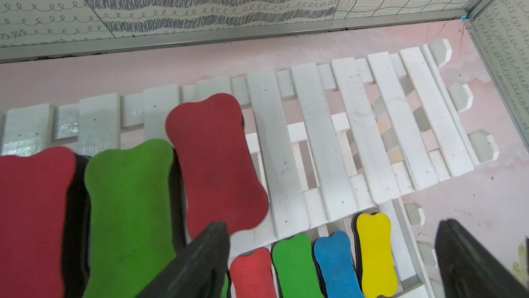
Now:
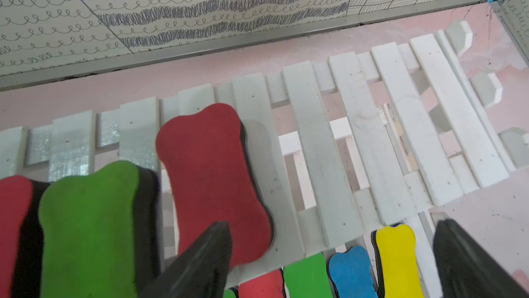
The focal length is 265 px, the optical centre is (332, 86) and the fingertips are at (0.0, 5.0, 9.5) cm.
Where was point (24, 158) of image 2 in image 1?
[52, 133]
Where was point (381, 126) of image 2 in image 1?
[374, 122]
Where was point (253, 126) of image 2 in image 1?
[266, 116]
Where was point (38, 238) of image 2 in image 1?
[82, 202]
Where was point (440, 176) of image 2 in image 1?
[421, 166]
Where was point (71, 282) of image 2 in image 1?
[118, 239]
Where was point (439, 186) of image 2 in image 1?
[420, 174]
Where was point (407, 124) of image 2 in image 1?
[395, 122]
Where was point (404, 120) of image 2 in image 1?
[392, 119]
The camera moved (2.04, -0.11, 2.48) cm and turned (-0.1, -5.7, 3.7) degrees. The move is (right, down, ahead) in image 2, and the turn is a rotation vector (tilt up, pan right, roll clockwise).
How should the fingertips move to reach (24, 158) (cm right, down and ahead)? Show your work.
Same point in image 1: (52, 133)
Lens distortion: small
Without the rotation = (52, 133) rotated by (0.1, 5.7, -3.7) degrees = (106, 144)
Disparity in x = 106 - 24 = 82 px
Pixels from centre = 106 - 332 = -226 px
Depth = (focal length * move right - pixels from centre * move ahead) / disparity = (265 * 2.04 - (-226) * 2.48) / 82 = (540.6 - (-560.48)) / 82 = 1101.08 / 82 = 13.4 cm
Right of the camera ≈ -15.7 cm
Down from the camera ≈ 3.4 cm
Offset = (right, down, depth) - fingertips = (-15.7, 3.4, 13.4) - (0.0, 5.0, 9.5) = (-15.7, -1.6, 3.9) cm
Between the fingers? no
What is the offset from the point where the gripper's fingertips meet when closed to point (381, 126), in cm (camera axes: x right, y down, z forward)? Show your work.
Same point in image 1: (374, 122)
Lens distortion: small
Without the rotation = (374, 122) rotated by (0.1, 5.7, -3.7) degrees = (404, 119)
Disparity in x = 404 - 381 = 23 px
Pixels from centre = 404 - 332 = 72 px
Depth = (focal length * move right - pixels from centre * move ahead) / disparity = (265 * 2.04 - 72 * 2.48) / 23 = (540.6 - 178.56) / 23 = 362.04 / 23 = 15.7 cm
Right of the camera ≈ 2.9 cm
Down from the camera ≈ 2.2 cm
Offset = (right, down, depth) - fingertips = (2.9, 2.2, 15.7) - (0.0, 5.0, 9.5) = (2.9, -2.8, 6.2) cm
Between the fingers? no
